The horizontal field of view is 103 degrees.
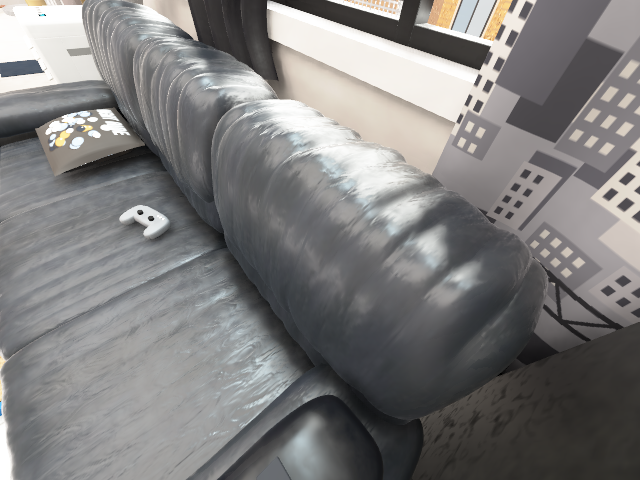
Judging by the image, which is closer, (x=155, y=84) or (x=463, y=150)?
(x=463, y=150)

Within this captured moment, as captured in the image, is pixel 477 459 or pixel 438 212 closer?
pixel 438 212

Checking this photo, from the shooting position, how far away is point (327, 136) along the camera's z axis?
1.406 ft

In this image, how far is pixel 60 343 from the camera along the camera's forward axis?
581 mm

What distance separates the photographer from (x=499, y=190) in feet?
1.568

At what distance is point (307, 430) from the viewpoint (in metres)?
0.328

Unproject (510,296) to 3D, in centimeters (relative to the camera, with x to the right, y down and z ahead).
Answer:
(20.1, 6.0, 26.8)

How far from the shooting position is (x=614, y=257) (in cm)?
38.6

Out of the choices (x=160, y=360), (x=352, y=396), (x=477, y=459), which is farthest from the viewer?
(x=160, y=360)

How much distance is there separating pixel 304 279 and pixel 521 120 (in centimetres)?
41.5

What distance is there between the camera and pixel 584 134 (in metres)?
0.371

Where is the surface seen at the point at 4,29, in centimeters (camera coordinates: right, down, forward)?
(-387.0, -258.2, 311.6)

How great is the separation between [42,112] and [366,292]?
1527 millimetres

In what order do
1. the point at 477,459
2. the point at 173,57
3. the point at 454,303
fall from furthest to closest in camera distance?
the point at 173,57 → the point at 477,459 → the point at 454,303

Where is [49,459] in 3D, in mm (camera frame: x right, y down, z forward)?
(-489, 397, 459)

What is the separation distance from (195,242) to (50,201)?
544mm

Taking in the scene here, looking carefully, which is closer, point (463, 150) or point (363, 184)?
point (363, 184)

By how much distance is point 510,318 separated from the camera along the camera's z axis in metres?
0.258

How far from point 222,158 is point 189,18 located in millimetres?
1216

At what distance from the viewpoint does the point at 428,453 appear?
1.695ft

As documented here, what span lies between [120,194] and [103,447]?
76.2 cm

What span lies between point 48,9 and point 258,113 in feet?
5.557

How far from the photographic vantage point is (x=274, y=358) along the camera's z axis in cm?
59.6
